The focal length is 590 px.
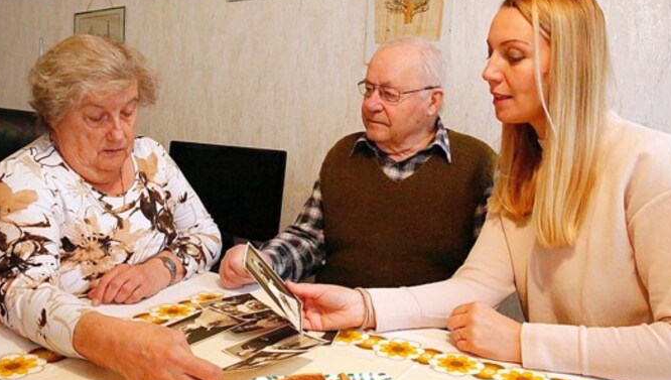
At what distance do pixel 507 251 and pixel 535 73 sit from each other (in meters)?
0.37

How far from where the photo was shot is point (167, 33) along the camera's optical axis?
281 cm

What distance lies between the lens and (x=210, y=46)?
106 inches

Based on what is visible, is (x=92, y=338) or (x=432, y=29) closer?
(x=92, y=338)

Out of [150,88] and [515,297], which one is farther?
[515,297]

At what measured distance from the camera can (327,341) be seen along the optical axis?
3.35 feet

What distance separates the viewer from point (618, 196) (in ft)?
3.41

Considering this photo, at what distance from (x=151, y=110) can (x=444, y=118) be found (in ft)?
5.14

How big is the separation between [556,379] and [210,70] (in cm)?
218

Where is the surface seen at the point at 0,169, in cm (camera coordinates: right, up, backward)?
(-69, 4, -121)

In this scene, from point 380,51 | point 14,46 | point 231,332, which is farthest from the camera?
point 14,46

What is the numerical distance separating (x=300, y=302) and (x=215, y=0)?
194 centimetres

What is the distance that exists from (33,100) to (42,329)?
1.99 ft

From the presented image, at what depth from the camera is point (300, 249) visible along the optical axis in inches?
71.0

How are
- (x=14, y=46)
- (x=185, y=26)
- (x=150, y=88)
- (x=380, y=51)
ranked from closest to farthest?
(x=150, y=88), (x=380, y=51), (x=185, y=26), (x=14, y=46)

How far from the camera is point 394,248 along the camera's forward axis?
1.74m

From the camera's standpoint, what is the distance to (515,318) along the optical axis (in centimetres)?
198

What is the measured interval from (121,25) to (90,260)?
2017 millimetres

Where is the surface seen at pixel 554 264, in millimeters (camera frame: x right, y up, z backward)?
(422, -144, -1134)

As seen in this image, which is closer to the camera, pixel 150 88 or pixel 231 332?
pixel 231 332

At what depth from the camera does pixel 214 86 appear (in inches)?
106

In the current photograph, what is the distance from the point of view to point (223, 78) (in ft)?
8.73

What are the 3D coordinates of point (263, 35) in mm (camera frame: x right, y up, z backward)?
(-307, 655, -2509)
